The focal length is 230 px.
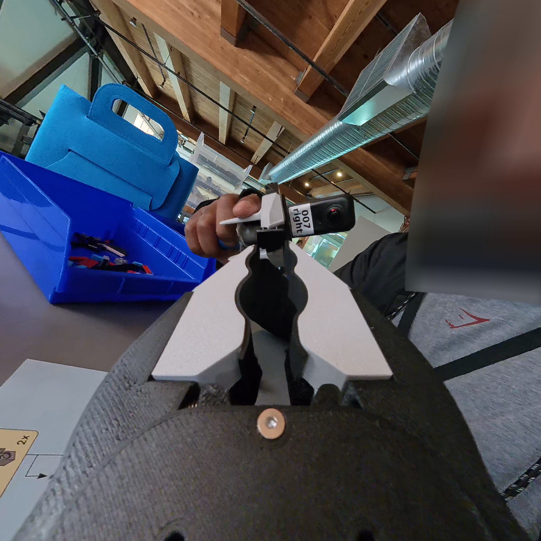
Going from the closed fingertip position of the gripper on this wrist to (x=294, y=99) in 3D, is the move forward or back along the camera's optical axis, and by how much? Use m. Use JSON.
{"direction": "forward", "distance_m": 3.343}

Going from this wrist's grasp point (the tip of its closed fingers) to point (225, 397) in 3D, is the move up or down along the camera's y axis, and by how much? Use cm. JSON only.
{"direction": "down", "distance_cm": 4.9}

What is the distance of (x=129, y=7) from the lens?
2.938m

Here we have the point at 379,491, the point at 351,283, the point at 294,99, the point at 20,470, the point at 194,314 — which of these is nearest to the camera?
the point at 379,491

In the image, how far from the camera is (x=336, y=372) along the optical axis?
6.5cm

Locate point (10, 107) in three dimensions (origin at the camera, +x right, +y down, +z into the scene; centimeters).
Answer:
(-295.5, -185.6, 258.0)

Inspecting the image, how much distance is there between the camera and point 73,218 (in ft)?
1.481

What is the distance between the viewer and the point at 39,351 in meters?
0.195

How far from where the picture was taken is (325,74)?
8.068ft

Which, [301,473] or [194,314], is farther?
[194,314]

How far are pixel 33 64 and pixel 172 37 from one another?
2874mm

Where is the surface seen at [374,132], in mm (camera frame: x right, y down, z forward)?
(1067, -1412, 2319)

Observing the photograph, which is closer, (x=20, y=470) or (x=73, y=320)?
(x=20, y=470)

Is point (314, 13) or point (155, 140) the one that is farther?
point (314, 13)

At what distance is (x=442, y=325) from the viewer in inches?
12.06

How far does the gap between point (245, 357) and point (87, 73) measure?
7.644 m

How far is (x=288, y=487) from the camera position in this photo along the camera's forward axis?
42 mm

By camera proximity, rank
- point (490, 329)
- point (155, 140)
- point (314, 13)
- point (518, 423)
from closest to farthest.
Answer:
point (518, 423) < point (490, 329) < point (155, 140) < point (314, 13)

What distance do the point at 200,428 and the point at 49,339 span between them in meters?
0.252

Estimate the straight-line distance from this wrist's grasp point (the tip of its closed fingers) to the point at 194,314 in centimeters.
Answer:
8.1

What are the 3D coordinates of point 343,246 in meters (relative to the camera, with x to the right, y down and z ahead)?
(1.546, -0.497, 4.798)

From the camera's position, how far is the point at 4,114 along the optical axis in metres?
2.626

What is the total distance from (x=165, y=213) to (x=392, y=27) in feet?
10.349

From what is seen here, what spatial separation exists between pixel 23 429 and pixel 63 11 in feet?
21.116

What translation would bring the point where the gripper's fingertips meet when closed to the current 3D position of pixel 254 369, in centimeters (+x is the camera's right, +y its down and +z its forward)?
(-2.4, 15.9, 17.4)

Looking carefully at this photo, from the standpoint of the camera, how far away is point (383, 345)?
72 millimetres

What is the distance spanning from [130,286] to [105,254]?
21.0 centimetres
